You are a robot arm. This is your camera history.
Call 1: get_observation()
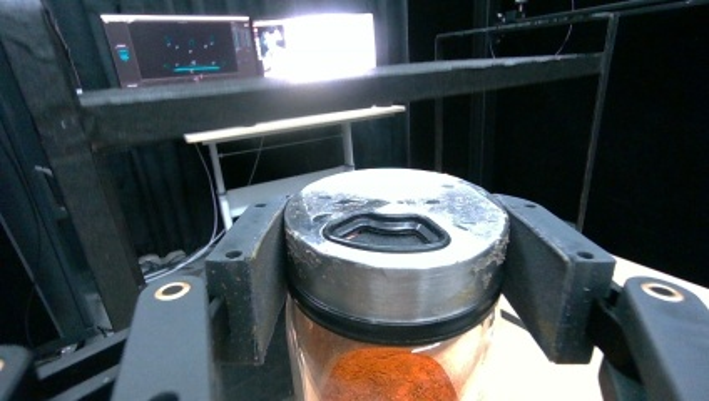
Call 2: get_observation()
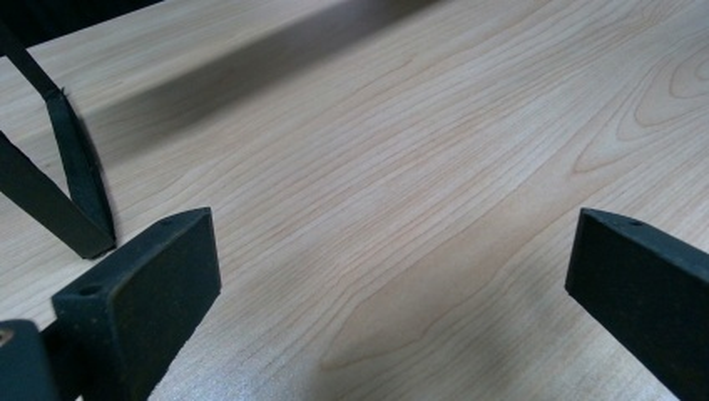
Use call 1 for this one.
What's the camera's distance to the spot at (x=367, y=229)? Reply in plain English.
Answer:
From the lens, the spot at (x=367, y=229) is about 88mm away.
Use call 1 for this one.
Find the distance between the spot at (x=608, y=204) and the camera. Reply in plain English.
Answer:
The camera is separated from the spot at (x=608, y=204) by 1140mm.
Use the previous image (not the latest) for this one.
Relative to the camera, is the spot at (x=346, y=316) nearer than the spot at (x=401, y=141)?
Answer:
yes
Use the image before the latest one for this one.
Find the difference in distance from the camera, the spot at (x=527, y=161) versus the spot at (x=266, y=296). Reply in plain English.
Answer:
The depth gap between the spot at (x=266, y=296) and the farther spot at (x=527, y=161) is 1280mm.
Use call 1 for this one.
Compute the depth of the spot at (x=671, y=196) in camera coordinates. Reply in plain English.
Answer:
The camera is separated from the spot at (x=671, y=196) by 987mm.
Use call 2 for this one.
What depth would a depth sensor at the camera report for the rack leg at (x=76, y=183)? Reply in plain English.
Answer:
Relative to the camera, the rack leg at (x=76, y=183) sits at a depth of 164mm.
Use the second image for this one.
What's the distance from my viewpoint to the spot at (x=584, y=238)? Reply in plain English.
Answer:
The depth of the spot at (x=584, y=238) is 80mm.
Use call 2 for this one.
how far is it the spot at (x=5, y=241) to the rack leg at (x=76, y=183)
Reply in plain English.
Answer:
The distance of the spot at (x=5, y=241) from the rack leg at (x=76, y=183) is about 35mm.
